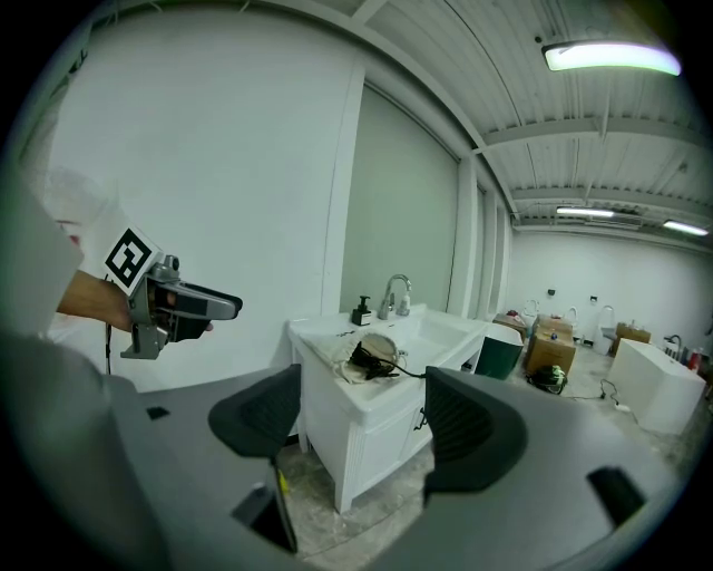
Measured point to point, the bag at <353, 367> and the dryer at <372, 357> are 7.4 cm apart.
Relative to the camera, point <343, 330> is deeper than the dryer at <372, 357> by 31.4 cm.
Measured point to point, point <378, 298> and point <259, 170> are 99.8 cm apart.
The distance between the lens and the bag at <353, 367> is 46.5 cm.
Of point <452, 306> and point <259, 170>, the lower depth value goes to point <259, 170>.
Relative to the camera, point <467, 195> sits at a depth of 171.2 cm.
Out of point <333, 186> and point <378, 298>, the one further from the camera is point <378, 298>.
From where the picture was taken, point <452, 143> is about 146.8 cm away.
